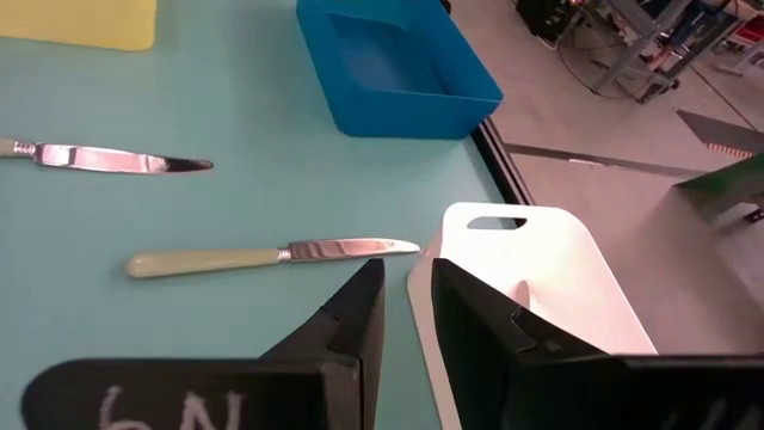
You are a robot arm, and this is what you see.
Q1. Which way must the camera pan, left or right, for the pale yellow handle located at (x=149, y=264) to arrive at the middle of the frame?
A1. left

Q2. If you tore the picture into two strips with a vertical tear separating the pale yellow handle from the blade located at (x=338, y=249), which strip would the blade be on, the right or left strip?
A2. right

Q3. If the left side of the image is trimmed away right up to the gripper, is the blade removed?
A3. yes

